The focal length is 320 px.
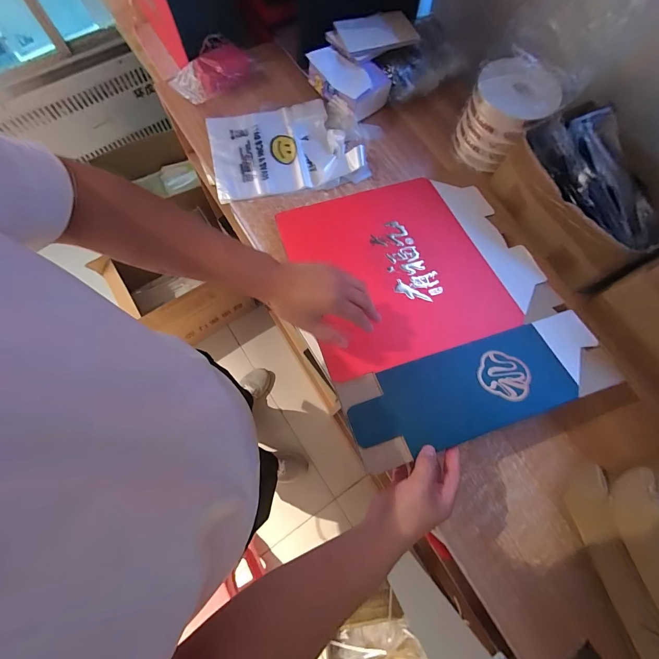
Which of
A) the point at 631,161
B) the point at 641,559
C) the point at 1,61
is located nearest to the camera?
the point at 641,559

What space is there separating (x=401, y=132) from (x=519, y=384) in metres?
0.537

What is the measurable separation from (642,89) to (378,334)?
56.2 cm

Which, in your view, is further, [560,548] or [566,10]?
[566,10]

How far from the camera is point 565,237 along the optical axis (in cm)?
52.0

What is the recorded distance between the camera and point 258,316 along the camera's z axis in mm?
1338

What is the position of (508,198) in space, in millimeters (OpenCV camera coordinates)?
(326, -238, 589)

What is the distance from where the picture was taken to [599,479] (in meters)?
0.462

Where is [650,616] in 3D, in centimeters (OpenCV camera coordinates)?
(37.9, 33.9, 38.2)

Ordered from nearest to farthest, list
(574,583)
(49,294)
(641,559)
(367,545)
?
1. (49,294)
2. (367,545)
3. (641,559)
4. (574,583)

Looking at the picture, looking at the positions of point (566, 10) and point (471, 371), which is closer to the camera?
point (471, 371)

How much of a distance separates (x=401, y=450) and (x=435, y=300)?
0.233 metres

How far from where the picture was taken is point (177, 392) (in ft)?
0.962

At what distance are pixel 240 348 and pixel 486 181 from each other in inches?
41.41

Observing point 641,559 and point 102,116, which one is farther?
point 102,116

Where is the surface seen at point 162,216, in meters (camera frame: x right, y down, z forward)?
(-0.160, -0.108, 0.310)

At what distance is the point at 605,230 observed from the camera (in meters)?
0.464

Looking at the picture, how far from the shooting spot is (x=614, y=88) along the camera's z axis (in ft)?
1.695

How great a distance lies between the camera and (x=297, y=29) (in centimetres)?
78.5

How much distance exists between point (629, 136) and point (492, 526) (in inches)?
26.61

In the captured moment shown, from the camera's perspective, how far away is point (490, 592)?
17.22 inches

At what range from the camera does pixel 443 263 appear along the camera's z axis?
1.733ft

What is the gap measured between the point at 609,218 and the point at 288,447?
114.8cm
